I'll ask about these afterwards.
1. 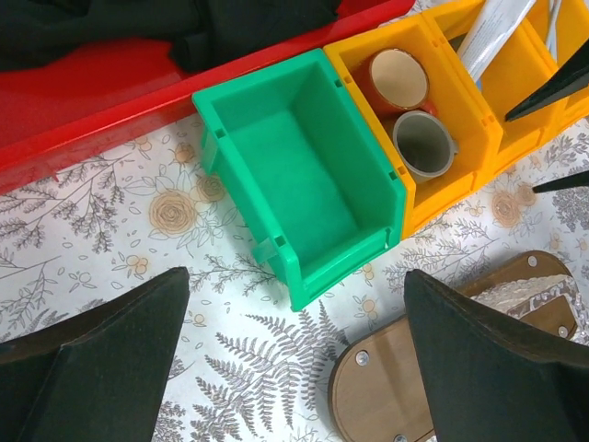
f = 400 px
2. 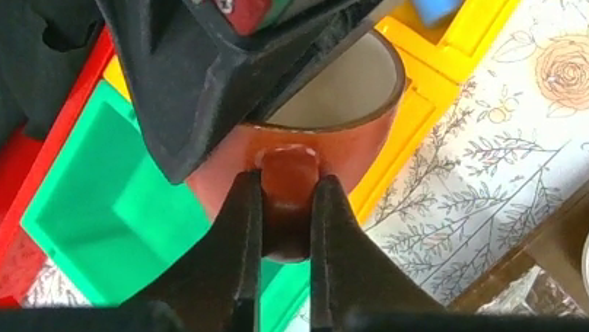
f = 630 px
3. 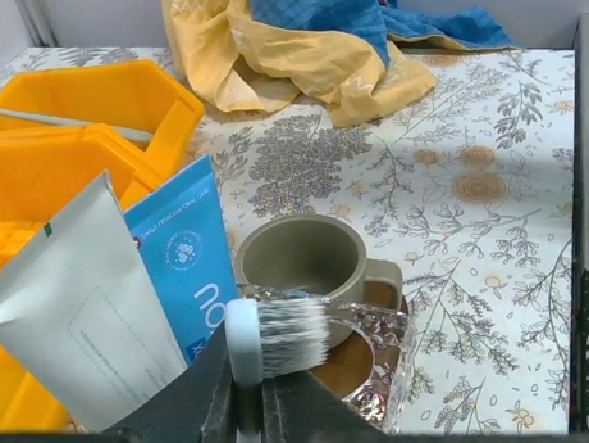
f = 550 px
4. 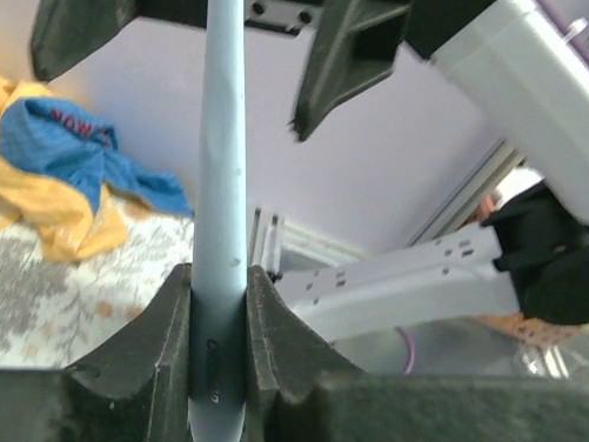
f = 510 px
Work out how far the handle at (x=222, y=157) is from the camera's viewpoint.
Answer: 11.5 cm
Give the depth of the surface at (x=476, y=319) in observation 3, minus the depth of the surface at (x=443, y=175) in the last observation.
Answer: -42.7 cm
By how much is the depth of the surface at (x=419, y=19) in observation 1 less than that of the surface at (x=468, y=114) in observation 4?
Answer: 33.0 cm
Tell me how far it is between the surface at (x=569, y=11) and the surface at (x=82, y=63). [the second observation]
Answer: 29.6 cm
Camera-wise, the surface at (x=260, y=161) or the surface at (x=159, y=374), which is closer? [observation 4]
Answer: the surface at (x=159, y=374)
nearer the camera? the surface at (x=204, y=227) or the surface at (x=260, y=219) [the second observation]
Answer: the surface at (x=260, y=219)
